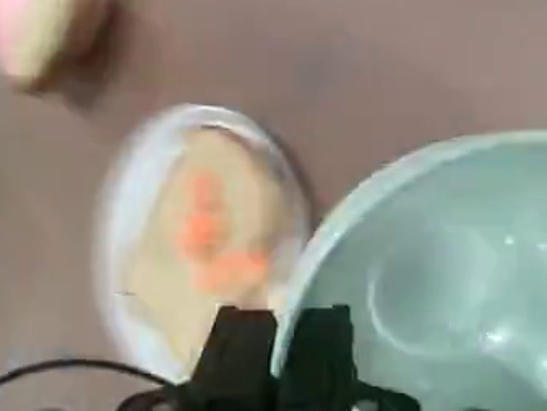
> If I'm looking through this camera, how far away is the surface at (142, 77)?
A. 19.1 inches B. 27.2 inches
A
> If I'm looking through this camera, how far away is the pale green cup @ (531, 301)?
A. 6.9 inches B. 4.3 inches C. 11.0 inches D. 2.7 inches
A
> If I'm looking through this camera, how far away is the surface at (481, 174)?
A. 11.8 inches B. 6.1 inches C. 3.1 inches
B
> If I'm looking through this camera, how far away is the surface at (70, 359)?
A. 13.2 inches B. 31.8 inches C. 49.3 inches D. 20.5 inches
D
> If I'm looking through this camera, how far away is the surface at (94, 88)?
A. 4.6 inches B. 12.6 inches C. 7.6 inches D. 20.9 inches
D
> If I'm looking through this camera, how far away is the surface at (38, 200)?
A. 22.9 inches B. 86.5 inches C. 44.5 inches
A
